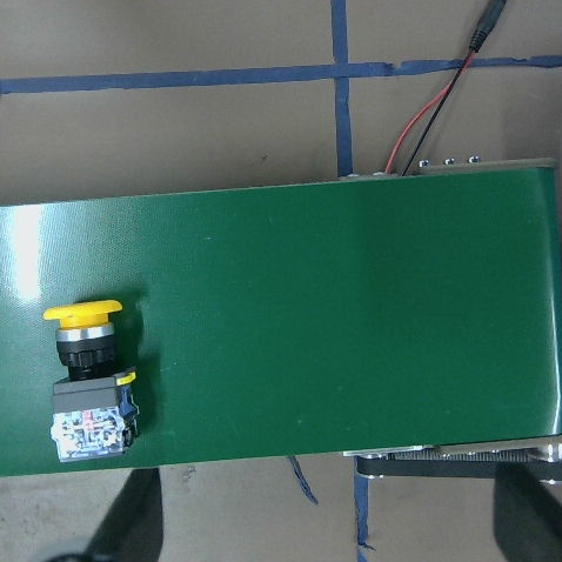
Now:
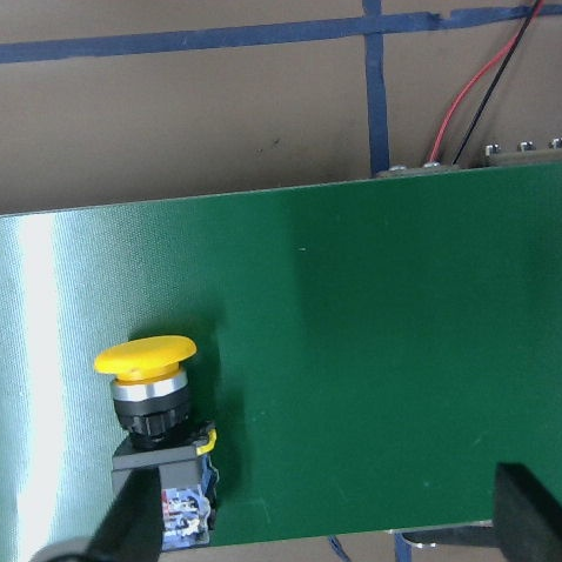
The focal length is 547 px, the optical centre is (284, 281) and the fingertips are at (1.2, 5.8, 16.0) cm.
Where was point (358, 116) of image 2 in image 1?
[328, 140]
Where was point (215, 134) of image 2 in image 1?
[215, 151]
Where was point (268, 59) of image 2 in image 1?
[259, 94]
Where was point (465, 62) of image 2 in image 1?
[412, 101]
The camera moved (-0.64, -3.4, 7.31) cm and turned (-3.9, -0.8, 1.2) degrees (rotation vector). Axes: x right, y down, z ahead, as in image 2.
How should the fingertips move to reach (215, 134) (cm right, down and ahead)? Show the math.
Same point in image 1: (215, 151)
Lens distortion: small
Without the rotation = (215, 151) rotated by (3.9, 0.8, -1.2) degrees = (218, 113)
Disparity in y = 113 - 134 = -21 px
Pixels from centre = 113 - 281 = -168 px
Depth = (focal length · move down - pixels from centre · move ahead) / disparity = (547 · (-3.4) - (-168) · 7.31) / (-21) = (-1859.8 - (-1228.08)) / (-21) = -631.72 / (-21) = 30.1 cm
Right of the camera = (x - centre x) · depth / focal length = (215 - 284) · 30.1 / 547 = -3.8 cm
Down from the camera = (y - centre y) · depth / focal length = (134 - 281) · 30.1 / 547 = -8.1 cm
Offset = (right, down, depth) - fingertips = (-3.8, -8.1, 30.1) - (1.2, 5.8, 16.0) = (-5.0, -13.9, 14.1) cm
Would the fingertips close on that exact spot? no
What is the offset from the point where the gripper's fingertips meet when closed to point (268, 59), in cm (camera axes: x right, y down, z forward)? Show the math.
Same point in image 1: (259, 94)
Lens distortion: small
Without the rotation = (259, 94) rotated by (3.9, 0.8, -1.2) degrees = (262, 52)
Disparity in y = 52 - 59 = -7 px, too small to triangulate
Depth ≈ 29.1 cm
Right of the camera = (x - centre x) · depth / focal length = (268 - 284) · 29.1 / 547 = -0.9 cm
Down from the camera = (y - centre y) · depth / focal length = (59 - 281) · 29.1 / 547 = -11.8 cm
Offset = (right, down, depth) - fingertips = (-0.9, -11.8, 29.1) - (1.2, 5.8, 16.0) = (-2.1, -17.6, 13.1) cm
Would the fingertips close on that exact spot? no
